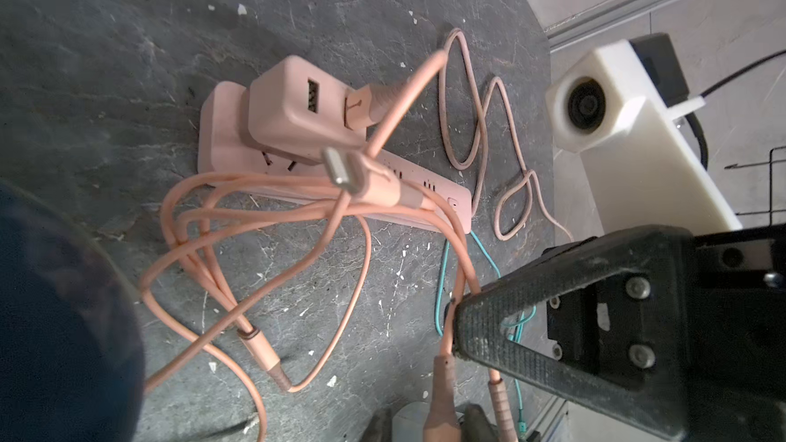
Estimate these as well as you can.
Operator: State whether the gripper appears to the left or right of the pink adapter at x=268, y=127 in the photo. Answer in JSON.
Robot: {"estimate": "right"}
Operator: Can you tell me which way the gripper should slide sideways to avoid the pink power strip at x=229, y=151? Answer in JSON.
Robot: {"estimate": "right"}
